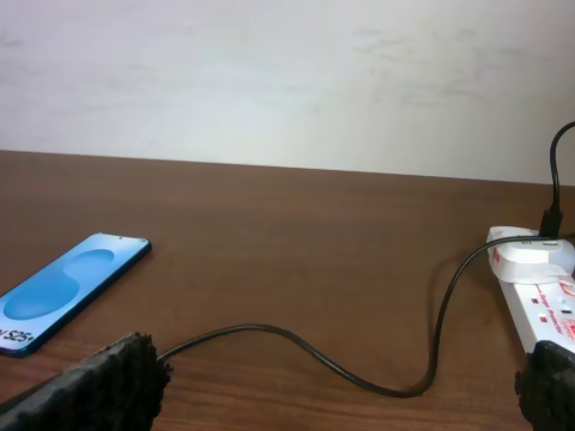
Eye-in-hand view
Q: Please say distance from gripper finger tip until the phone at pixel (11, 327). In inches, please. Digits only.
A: 13.6
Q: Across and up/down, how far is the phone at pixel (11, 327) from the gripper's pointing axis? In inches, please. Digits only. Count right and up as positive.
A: [-10.5, -5.5]
